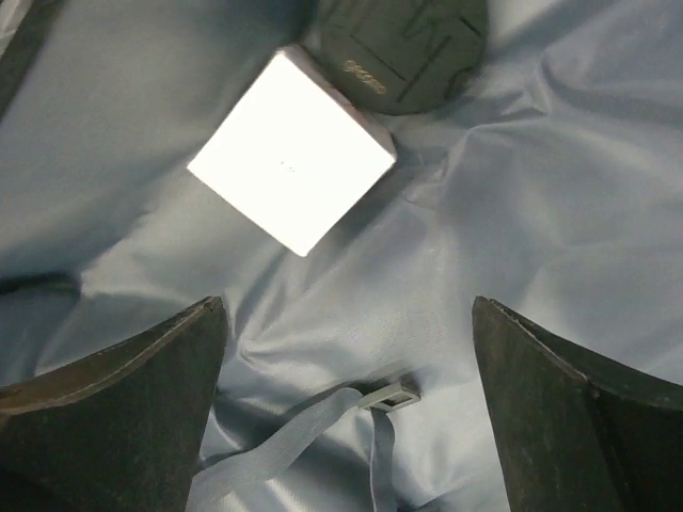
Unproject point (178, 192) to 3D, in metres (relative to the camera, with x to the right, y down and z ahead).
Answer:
(-0.079, -0.031, 0.222)

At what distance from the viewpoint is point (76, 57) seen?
0.361ft

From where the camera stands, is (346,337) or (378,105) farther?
(346,337)

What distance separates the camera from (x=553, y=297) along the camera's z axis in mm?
229

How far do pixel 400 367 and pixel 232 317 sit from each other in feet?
0.314

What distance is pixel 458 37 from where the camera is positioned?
166mm

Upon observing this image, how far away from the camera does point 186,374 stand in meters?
0.118

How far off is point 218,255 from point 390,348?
0.338ft

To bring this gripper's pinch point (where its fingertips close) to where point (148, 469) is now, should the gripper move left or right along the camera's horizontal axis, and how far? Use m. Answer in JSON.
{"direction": "left", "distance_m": 0.037}

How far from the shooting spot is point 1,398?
2.80 inches

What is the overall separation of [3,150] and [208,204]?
107 mm

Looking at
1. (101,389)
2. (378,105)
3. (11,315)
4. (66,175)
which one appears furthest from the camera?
(11,315)

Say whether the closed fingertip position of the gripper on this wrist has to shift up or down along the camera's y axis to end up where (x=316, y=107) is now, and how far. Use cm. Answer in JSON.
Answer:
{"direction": "up", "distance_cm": 7.0}

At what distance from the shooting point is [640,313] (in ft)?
0.764

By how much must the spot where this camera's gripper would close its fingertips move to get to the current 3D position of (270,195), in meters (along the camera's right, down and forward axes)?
(-0.024, -0.040, 0.028)

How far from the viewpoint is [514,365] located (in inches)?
4.34

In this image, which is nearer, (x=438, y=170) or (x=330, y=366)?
(x=438, y=170)

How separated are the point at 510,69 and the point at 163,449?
0.176m

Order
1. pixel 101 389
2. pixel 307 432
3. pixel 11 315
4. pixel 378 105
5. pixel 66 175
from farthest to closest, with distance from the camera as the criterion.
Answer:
pixel 307 432
pixel 11 315
pixel 378 105
pixel 66 175
pixel 101 389

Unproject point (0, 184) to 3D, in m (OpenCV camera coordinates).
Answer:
(-0.096, -0.020, 0.129)

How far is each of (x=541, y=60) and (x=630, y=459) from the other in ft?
0.518

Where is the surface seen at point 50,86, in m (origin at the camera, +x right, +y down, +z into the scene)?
(-0.071, -0.042, 0.112)

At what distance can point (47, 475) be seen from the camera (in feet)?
0.215

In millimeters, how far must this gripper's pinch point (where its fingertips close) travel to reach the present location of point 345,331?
93

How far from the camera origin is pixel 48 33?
0.322 ft

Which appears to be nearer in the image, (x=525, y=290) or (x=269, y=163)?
(x=269, y=163)

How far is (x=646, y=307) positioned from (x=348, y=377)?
0.524 ft
